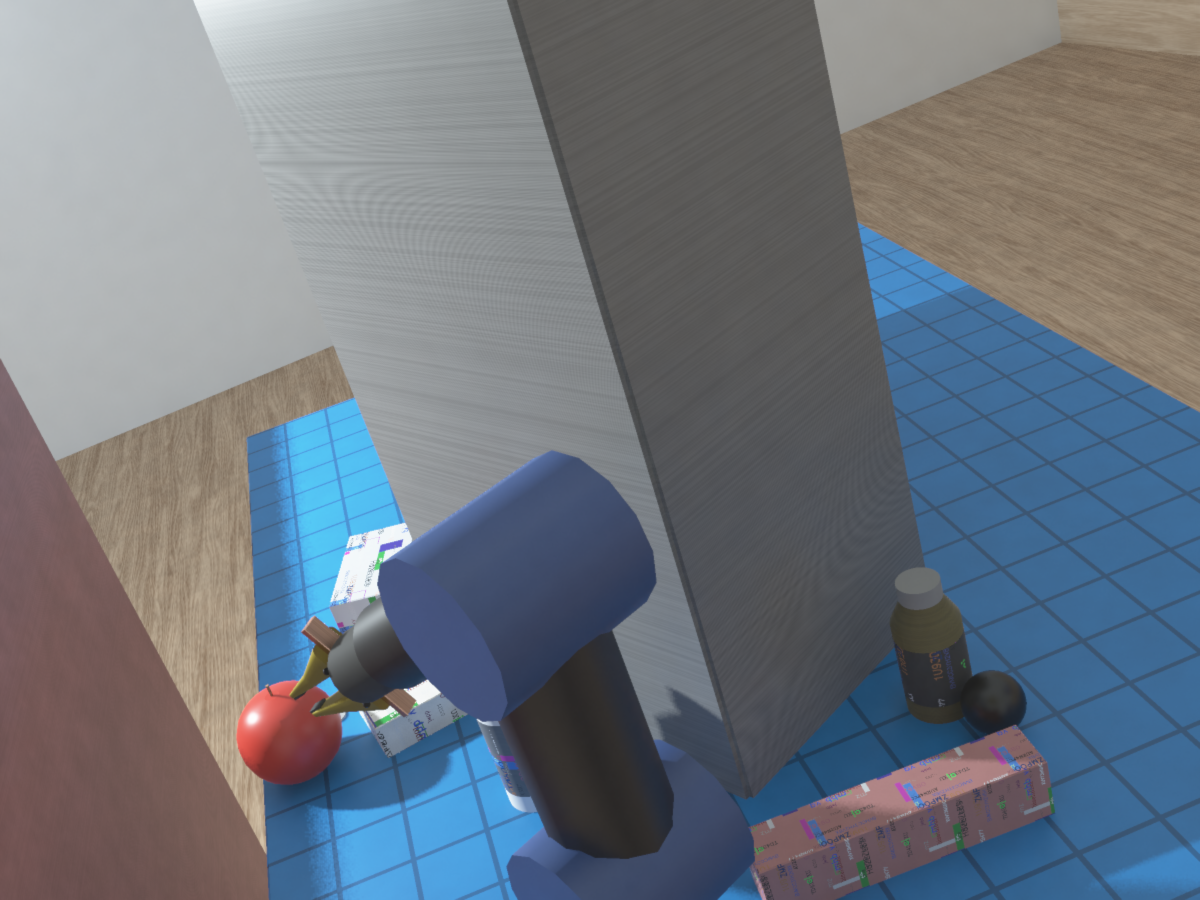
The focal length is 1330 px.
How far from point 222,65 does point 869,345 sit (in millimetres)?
474

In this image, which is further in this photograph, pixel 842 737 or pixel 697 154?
pixel 842 737

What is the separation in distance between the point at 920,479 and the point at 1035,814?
425 millimetres

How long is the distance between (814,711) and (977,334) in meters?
0.611

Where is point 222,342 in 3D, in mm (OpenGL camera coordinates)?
(-1200, 342, -4224)

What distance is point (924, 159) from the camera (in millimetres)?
4359

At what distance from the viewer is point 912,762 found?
89.2 centimetres

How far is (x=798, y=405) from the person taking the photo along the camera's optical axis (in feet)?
2.859

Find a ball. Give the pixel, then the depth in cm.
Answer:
(993, 701), 86.9 cm

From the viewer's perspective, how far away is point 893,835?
79.8cm

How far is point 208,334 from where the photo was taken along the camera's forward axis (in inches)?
165.29

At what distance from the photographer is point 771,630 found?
88.9 cm

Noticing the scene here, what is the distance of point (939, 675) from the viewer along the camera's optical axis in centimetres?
89.6

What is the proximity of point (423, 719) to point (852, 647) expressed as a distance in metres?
0.344

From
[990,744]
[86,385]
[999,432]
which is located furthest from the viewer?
[86,385]

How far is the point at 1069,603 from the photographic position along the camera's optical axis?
3.244ft

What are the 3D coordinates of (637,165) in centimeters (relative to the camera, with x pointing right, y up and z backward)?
(2.1, 15.7, -73.6)

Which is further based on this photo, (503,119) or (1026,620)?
(1026,620)
